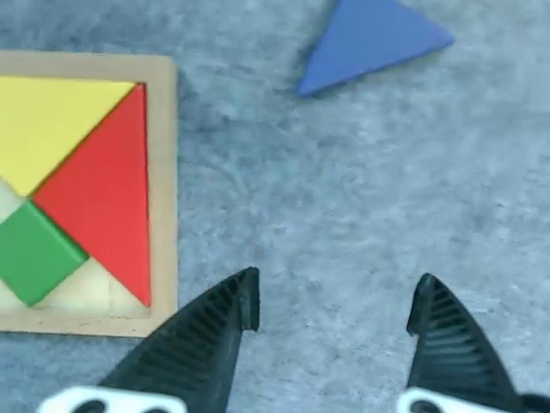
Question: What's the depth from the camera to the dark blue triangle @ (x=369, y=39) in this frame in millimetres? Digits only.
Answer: 148

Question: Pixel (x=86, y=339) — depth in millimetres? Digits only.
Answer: 185

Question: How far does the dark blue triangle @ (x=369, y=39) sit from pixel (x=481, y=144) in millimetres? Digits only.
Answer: 64

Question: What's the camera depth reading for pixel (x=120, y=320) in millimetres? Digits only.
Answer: 174

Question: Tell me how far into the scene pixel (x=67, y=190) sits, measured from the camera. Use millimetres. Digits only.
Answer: 162

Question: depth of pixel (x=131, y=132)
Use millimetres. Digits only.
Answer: 157

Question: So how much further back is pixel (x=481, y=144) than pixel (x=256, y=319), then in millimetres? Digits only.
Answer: 44

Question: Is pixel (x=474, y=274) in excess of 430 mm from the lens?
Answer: nope

